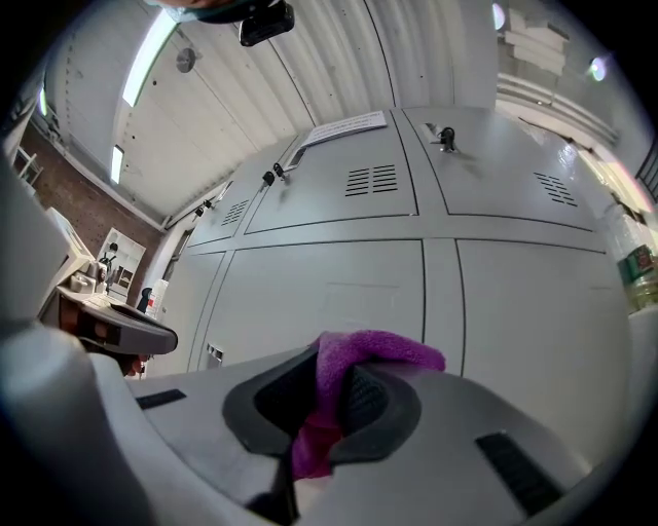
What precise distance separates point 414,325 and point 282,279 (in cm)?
13.5

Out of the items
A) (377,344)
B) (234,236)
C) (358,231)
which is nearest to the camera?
(377,344)

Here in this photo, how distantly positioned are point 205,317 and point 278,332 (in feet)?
0.486

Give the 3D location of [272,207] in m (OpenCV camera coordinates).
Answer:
(-0.094, -0.102, 0.246)

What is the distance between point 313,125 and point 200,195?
2.151 m

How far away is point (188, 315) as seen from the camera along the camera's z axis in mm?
215

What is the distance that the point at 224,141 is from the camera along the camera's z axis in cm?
129.0

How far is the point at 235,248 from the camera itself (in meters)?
0.235

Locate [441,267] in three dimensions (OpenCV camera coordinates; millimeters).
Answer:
(93, 1, 111)

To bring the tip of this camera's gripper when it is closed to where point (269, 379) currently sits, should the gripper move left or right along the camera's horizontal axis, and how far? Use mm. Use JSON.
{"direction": "left", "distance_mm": 19}

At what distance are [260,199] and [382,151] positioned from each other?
239 mm

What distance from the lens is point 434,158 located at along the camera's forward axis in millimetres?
167

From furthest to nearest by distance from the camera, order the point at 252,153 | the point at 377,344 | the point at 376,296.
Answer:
the point at 252,153 > the point at 376,296 > the point at 377,344

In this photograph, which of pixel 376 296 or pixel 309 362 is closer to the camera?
pixel 309 362

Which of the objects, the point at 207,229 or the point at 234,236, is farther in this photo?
the point at 207,229

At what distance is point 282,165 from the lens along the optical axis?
32.3 centimetres

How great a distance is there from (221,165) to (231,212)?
2138mm

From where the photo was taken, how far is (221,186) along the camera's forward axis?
5.670 ft

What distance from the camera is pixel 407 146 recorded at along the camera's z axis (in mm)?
199

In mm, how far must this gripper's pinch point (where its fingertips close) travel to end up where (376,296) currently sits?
57

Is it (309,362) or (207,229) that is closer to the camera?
(309,362)

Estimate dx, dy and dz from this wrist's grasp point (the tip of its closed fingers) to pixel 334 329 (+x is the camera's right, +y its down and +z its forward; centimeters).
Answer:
(1.2, -0.1, 1.7)

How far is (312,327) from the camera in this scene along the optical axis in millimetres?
131

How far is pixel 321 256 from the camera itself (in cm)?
16.1

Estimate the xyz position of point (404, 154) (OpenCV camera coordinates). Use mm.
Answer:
(115, -169, 191)

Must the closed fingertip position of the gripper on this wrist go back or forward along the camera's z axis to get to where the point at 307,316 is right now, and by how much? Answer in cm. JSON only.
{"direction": "forward", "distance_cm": 3.0}

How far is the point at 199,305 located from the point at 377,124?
1.611ft
